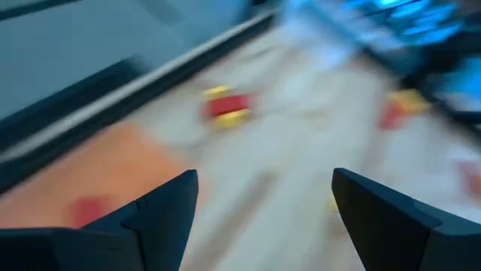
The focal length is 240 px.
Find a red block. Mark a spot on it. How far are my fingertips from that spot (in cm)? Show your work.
Where the fingertips would meet: at (265, 180), depth ≈ 11.0 cm
Red block: at (219, 106), depth ≈ 38.0 cm
Forward = object depth − fingertip depth = 38.0 − 11.0 = 27.0 cm
Right of the fingertips ≈ -4.6 cm
Down from the fingertips ≈ -6.8 cm
Straight-line distance = √(forward² + right² + down²) = √(27.0² + (-4.6)² + (-6.8)²) = 28.2 cm
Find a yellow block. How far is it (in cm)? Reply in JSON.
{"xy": [231, 120], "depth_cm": 38.2}
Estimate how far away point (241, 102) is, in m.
0.395
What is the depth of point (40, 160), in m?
0.275
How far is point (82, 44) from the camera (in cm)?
142.3
